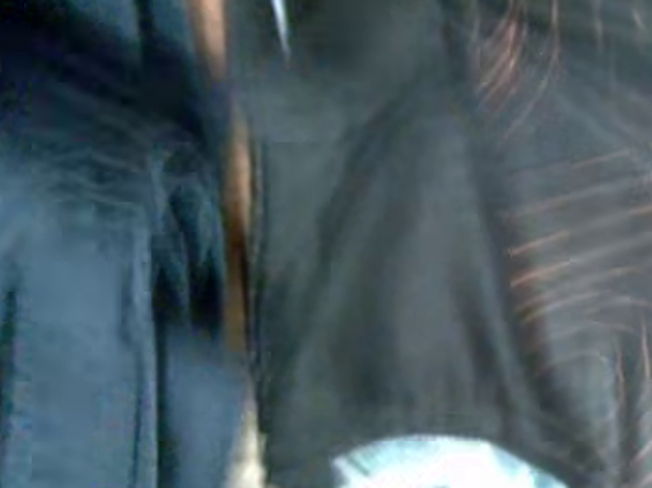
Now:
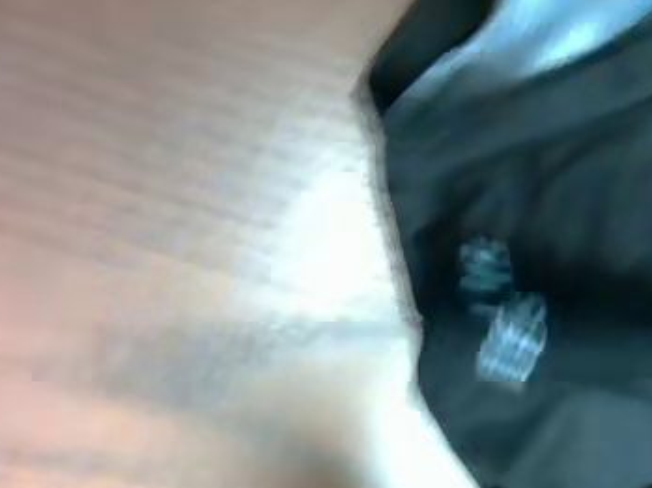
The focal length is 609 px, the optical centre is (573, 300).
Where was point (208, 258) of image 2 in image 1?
out of view
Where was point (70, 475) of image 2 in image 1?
out of view
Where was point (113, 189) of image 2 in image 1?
out of view
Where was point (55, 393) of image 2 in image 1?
out of view
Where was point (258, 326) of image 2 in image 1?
out of view
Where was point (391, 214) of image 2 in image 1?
out of view
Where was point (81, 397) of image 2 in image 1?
out of view
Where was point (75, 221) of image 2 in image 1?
out of view
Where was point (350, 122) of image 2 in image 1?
out of view
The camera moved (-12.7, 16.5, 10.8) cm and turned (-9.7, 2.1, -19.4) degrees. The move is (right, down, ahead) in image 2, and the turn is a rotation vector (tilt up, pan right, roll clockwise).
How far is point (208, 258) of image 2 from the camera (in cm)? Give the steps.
Same point in image 1: out of view, so can't triangulate
Estimated depth ≈ 16.4 cm
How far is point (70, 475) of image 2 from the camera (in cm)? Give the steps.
Same point in image 1: out of view, so can't triangulate
Estimated depth ≈ 18.6 cm
